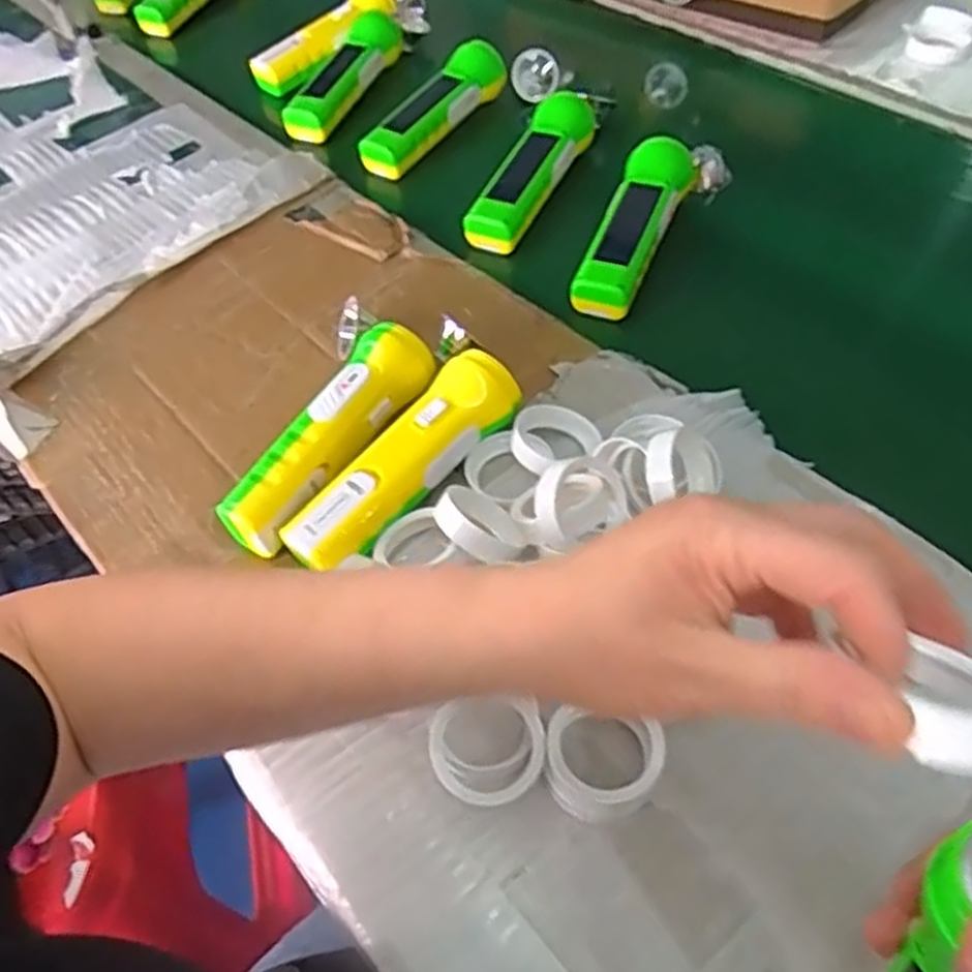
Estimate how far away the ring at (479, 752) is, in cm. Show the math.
Edge pixels: (428, 752), (545, 752)
Real size ≈ 5.6 cm
Size in the image = 545 - 428 = 117 px
Focal length ≈ 820 px
Distance = focal length × real size / size in the image = 820 × 5.6 / 117 = 39.2 cm
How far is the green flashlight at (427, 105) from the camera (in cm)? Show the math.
Edge pixels: (368, 172), (497, 50)
Real size ≈ 15.7 cm
Size in the image = √((497 - 368)² + (172 - 50)²) = 178 px
Distance = focal length × real size / size in the image = 820 × 15.7 / 178 = 72.3 cm
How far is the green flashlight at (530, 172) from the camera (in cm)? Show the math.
Edge pixels: (583, 94), (479, 250)
Real size ≈ 15.0 cm
Size in the image = √((583 - 479)² + (250 - 94)²) = 187 px
Distance = focal length × real size / size in the image = 820 × 15.0 / 187 = 65.8 cm
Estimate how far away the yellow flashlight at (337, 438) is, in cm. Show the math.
Edge pixels: (415, 334), (239, 544)
Real size ≈ 16.8 cm
Size in the image = √((415 - 239)² + (544 - 334)²) = 274 px
Distance = focal length × real size / size in the image = 820 × 16.8 / 274 = 50.3 cm
